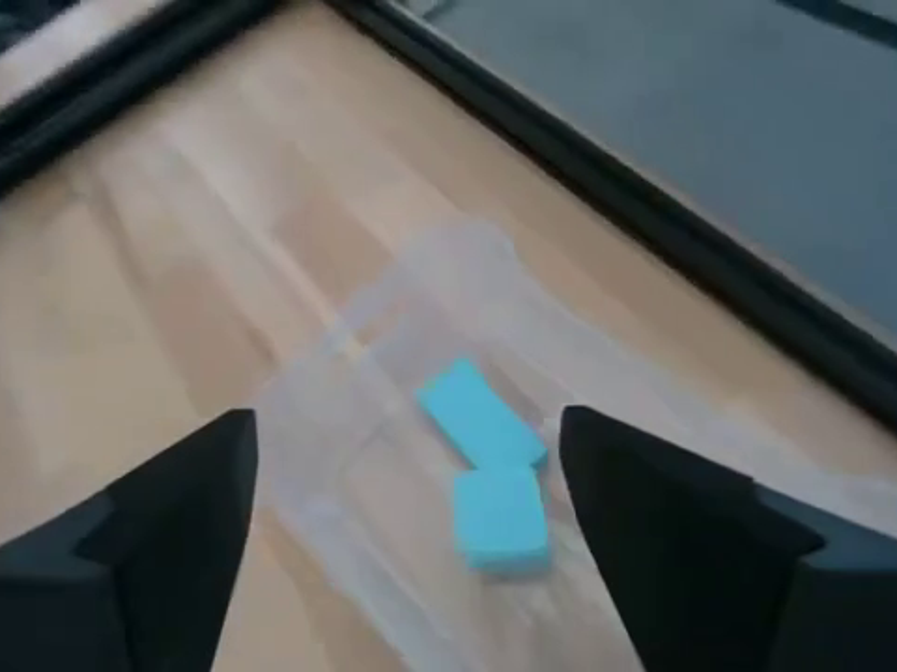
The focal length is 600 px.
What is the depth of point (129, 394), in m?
0.342
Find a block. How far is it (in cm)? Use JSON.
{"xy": [496, 439], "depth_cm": 26.6}
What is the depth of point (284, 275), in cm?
35.3
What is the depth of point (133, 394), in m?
0.342
